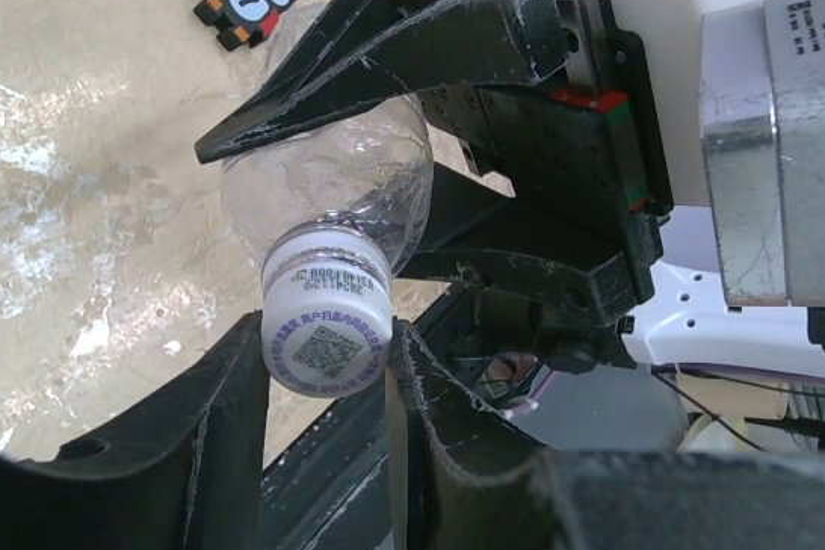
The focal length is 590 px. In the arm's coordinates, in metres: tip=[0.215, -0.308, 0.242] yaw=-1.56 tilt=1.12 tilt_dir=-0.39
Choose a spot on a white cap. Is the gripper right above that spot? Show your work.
White cap: pixel (327, 316)
Where the gripper would land: (75, 314)
Error right in the picture ≈ -0.014 m (measured parallel to the ground, though from here the point appears right of the landing spot)
Error up in the picture ≈ 0.002 m
Picture right, in the arm's axes = (cos(yaw), sin(yaw)) = (cos(-1.56), sin(-1.56)) = (0.011, -1.000)
Picture up, in the arm's axes = (-sin(yaw), cos(yaw)) = (1.000, 0.011)
Move = error right × picture right + error up × picture up = -0.014 × (0.011, -1.000) + 0.002 × (1.000, 0.011) = (0.002, 0.014) m
Goal = tip + move = (0.215, -0.308) + (0.002, 0.014) = (0.217, -0.294) m
Distance to move = √(0.002² + 0.014²) = 0.014 m
Lined up (within 0.02 m)? 0.014 < 0.02, so yes
